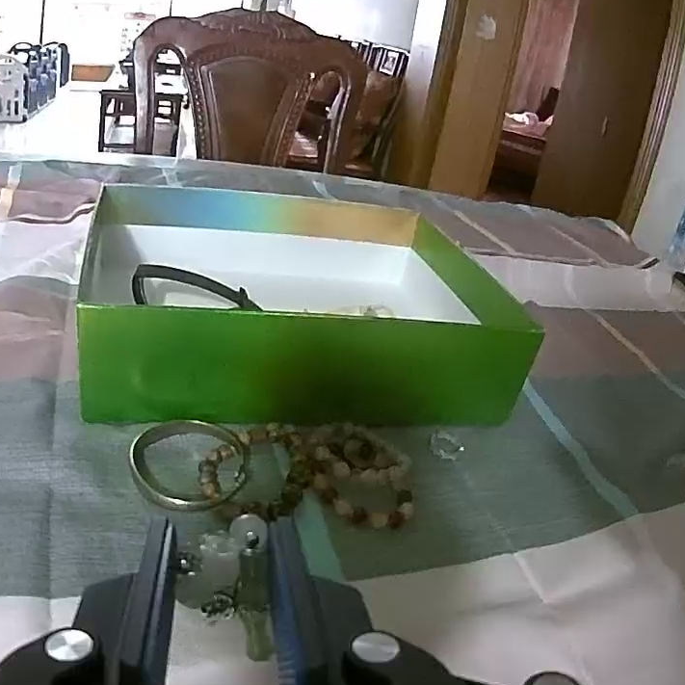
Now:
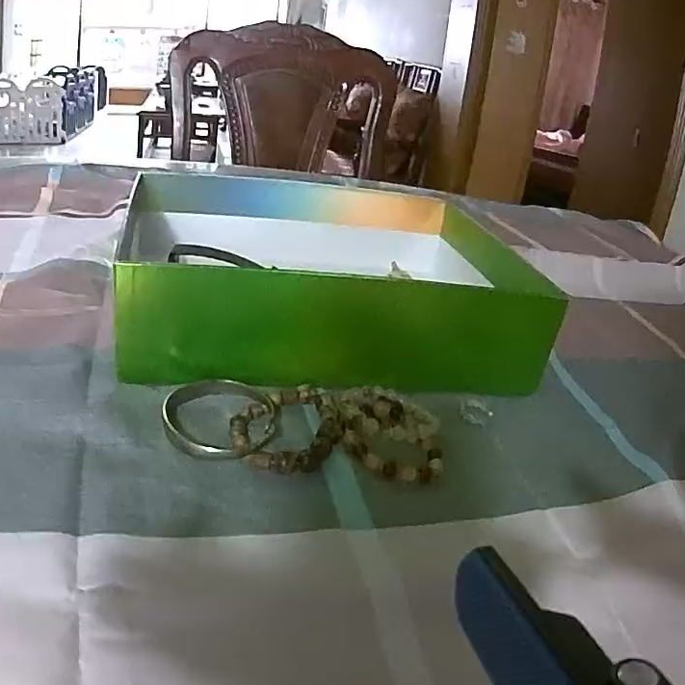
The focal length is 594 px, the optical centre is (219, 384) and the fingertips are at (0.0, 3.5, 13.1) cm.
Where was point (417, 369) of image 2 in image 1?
[388, 402]
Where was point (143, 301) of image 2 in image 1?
[108, 343]
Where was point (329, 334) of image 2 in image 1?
[298, 370]
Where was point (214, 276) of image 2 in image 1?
[181, 317]
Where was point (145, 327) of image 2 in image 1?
[111, 366]
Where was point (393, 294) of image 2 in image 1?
[366, 332]
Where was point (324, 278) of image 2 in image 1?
[294, 319]
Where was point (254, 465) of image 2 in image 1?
[224, 516]
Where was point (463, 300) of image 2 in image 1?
[438, 336]
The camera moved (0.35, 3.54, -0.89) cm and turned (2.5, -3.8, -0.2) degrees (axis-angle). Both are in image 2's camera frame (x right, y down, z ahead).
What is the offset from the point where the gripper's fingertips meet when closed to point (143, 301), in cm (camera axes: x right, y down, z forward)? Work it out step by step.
In image 1: (108, 343)
Lens distortion: small
Without the rotation = (108, 343) rotated by (-2.5, 3.8, 0.2) degrees = (149, 369)
Shift in y = 369 − 301 = 68 px
Pixels from centre = 369 − 384 = -15 px
Depth = (focal length × move down − pixels from centre × move ahead) / shift = (594 × 3.54 − (-15) × (-0.89)) / 68 = (2102.76 − 13.35) / 68 = 2089.41 / 68 = 30.7 cm
Right of the camera = (x − centre x) × depth / focal length = (143 − 219) × 30.7 / 594 = -3.9 cm
Down from the camera = (y − centre y) × depth / focal length = (301 − 384) × 30.7 / 594 = -4.3 cm
Offset = (right, down, depth) − fingertips = (-3.9, -4.3, 30.7) − (0.0, 3.5, 13.1) = (-3.9, -7.8, 17.6) cm
If I closed now, would that point be between the fingertips? no
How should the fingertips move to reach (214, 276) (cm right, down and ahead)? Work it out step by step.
In image 1: (181, 317)
Lens distortion: small
Without the rotation = (181, 317) rotated by (-2.5, 3.8, 0.2) degrees = (221, 343)
Shift in y = 343 − 276 = 67 px
Pixels from centre = 343 − 384 = -41 px
Depth = (focal length × move down − pixels from centre × move ahead) / shift = (594 × 3.54 − (-41) × (-0.89)) / 67 = (2102.76 − 36.49) / 67 = 2066.27 / 67 = 30.8 cm
Right of the camera = (x − centre x) × depth / focal length = (214 − 219) × 30.8 / 594 = -0.3 cm
Down from the camera = (y − centre y) × depth / focal length = (276 − 384) × 30.8 / 594 = -5.6 cm
Offset = (right, down, depth) − fingertips = (-0.3, -5.6, 30.8) − (0.0, 3.5, 13.1) = (-0.3, -9.1, 17.7) cm
If I closed now, would that point be between the fingertips? no
